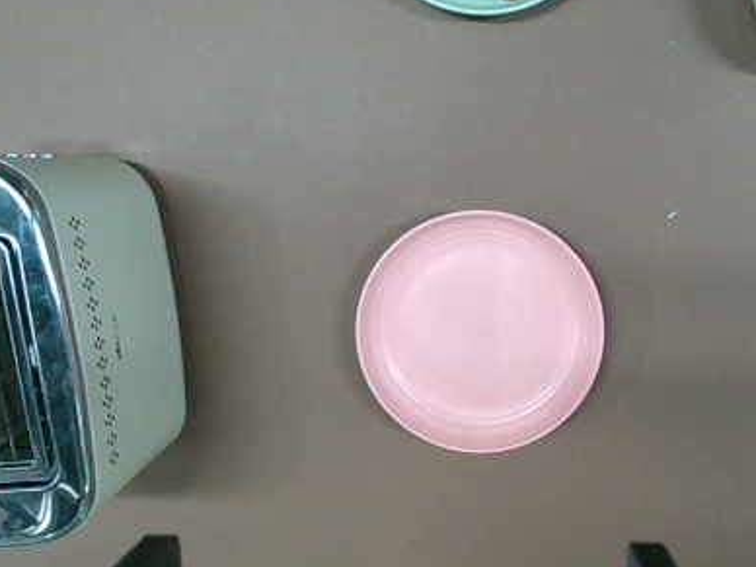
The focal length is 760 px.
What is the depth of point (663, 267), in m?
0.611
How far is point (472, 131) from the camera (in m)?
0.600
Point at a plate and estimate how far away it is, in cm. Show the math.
Position in the image: (478, 320)
Edges: (357, 331), (603, 331)
Size in the image = 603 - 357 = 246 px
Actual size ~ 19.9 cm
Distance from the camera = focal length * actual size / size in the image = 760 * 19.9 / 246 = 61.5 cm
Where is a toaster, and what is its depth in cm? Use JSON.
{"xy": [32, 256], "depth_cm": 45.5}
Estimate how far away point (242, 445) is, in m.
0.654
